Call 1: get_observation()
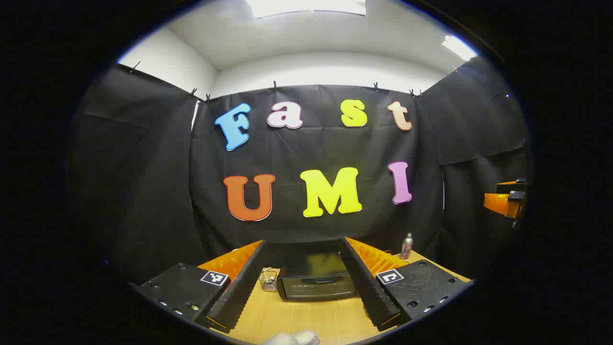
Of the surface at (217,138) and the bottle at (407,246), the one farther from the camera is the surface at (217,138).
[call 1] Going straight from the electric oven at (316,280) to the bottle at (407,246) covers 0.517 metres.
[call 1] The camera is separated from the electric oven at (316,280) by 0.366 metres.
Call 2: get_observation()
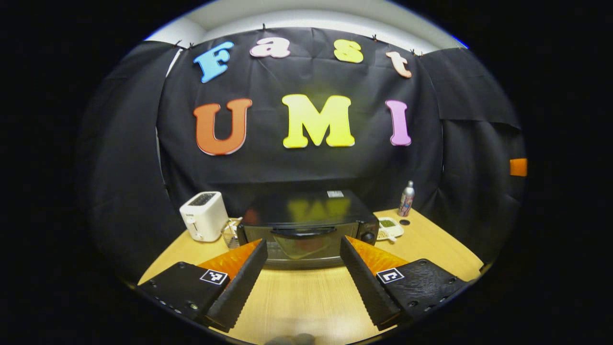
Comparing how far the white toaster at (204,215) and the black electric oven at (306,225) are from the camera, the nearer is the black electric oven.
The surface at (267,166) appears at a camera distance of 0.648 metres.
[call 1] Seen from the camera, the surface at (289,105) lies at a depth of 0.887 metres.
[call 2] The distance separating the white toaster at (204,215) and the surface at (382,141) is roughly 0.840 metres.
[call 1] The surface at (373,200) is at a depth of 0.798 metres.
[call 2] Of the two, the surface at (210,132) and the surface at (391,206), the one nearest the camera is the surface at (210,132).
